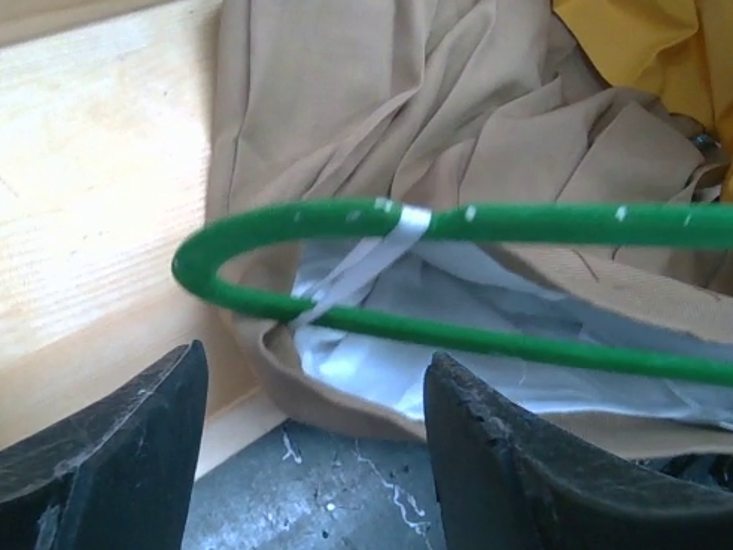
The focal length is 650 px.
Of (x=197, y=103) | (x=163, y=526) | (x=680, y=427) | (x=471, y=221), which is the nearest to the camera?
(x=163, y=526)

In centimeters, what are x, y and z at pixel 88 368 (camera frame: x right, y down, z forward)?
(-12.4, 4.2, 27.8)

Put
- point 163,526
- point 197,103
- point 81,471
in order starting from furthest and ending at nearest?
point 197,103 > point 163,526 > point 81,471

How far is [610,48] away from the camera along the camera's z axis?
46.9cm

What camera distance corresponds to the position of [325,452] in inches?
12.78

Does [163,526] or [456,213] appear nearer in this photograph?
[163,526]

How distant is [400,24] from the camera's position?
35.8 centimetres

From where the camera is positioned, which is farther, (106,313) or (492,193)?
(492,193)

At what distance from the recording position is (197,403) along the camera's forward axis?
0.443 ft

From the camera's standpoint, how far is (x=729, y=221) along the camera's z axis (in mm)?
133

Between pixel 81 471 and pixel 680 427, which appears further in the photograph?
pixel 680 427

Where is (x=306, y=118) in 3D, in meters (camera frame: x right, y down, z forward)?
(-0.033, -0.083, 0.343)

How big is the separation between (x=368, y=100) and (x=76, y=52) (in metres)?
0.153

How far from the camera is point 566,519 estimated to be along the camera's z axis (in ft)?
0.204

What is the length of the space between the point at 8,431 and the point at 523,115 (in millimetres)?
312

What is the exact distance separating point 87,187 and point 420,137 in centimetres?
17.7

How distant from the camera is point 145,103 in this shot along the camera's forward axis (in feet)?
1.065

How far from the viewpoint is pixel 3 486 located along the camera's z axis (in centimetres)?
6.5

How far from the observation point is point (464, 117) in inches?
14.61

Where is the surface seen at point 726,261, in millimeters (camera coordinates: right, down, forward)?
(214, -8, 398)

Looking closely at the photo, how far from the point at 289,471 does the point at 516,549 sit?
9.85 inches

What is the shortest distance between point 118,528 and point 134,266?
9.22 inches

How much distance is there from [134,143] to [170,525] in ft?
0.809
